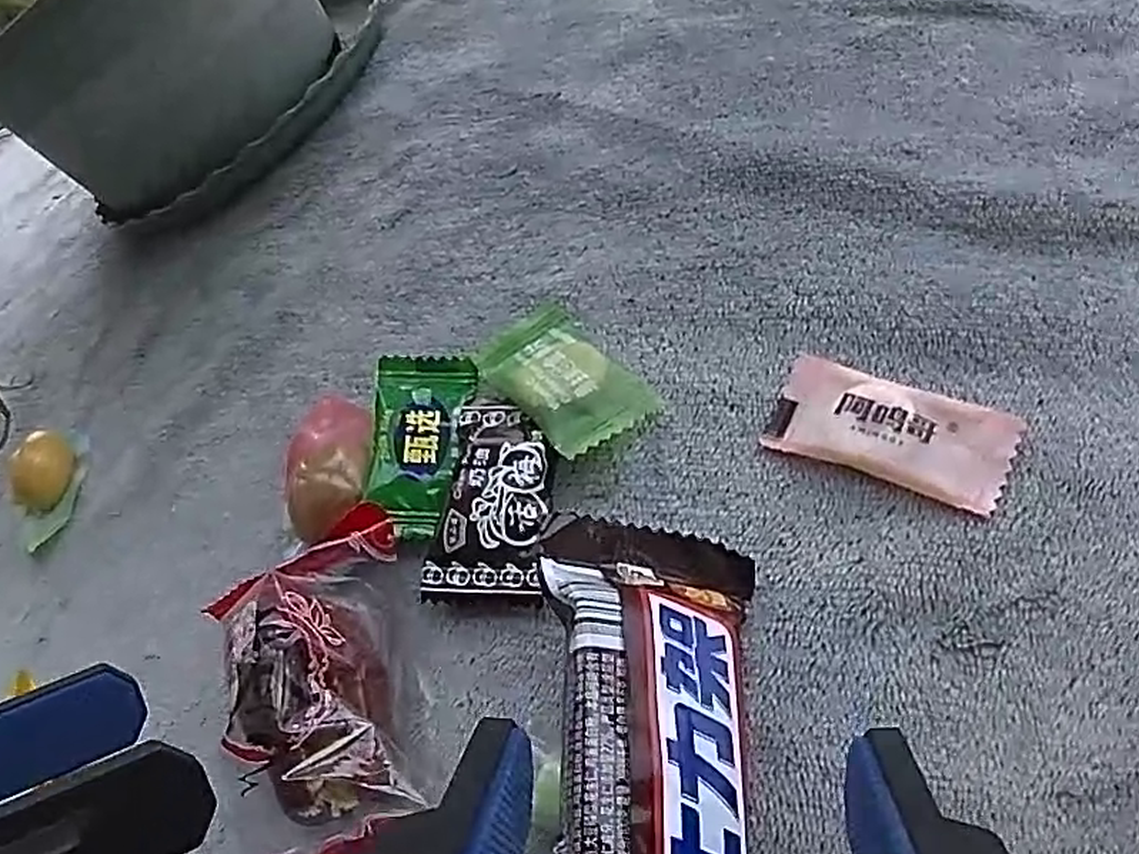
<question>If the pink sachet seen at column 948, row 450 were pushed toward the left edge of the photo, would it get horizontally farther from the potted plant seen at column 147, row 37?</question>
<answer>no</answer>
<question>From the camera's view, which side of the potted plant should you push, left or right, to slide it away from the pink sachet seen at column 948, row 450?</question>
<answer>right</answer>
<question>Going from the bottom of the image toward the top, which do you get to later: the pink sachet seen at column 948, row 450 or the potted plant?</question>
<answer>the potted plant</answer>
